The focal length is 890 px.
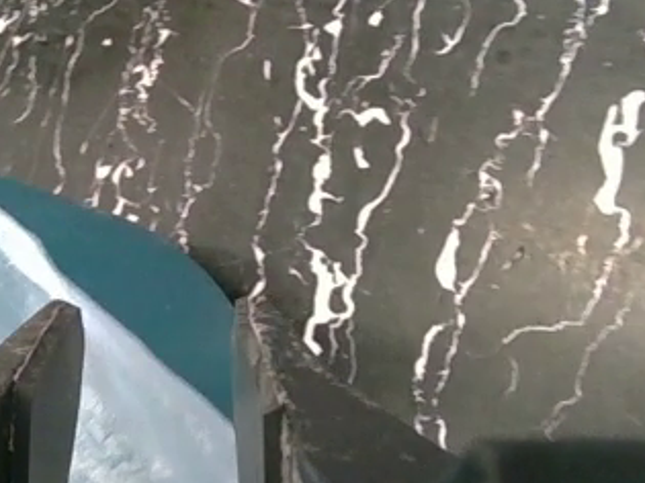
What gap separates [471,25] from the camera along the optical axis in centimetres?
41.5

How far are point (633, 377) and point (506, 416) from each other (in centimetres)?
5.3

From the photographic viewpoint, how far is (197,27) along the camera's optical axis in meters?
0.467

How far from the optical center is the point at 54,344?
12.7cm

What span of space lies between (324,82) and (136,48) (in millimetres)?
115

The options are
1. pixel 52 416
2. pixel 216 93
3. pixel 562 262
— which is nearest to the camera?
pixel 52 416

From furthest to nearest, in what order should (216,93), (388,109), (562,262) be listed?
(216,93)
(388,109)
(562,262)

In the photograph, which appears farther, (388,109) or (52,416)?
(388,109)

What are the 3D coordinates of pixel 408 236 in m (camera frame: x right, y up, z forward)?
(0.038, 0.003, 0.415)

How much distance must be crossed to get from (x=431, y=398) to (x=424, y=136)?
118mm

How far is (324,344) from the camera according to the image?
0.425 m

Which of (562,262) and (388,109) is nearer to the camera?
(562,262)

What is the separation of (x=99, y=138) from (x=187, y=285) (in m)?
0.142

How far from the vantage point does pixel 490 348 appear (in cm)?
39.8

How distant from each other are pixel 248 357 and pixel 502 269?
0.915 ft

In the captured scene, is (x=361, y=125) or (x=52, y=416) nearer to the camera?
(x=52, y=416)

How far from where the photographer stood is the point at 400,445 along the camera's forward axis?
0.088 meters

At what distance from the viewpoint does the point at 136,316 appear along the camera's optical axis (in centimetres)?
32.8

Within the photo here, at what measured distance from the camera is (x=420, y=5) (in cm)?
42.4

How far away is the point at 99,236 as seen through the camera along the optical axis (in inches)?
13.46

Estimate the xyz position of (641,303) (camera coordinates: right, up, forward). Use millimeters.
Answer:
(127, -25, 380)

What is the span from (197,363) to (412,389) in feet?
0.358

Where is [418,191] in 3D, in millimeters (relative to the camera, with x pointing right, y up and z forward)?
(42, 23, 416)
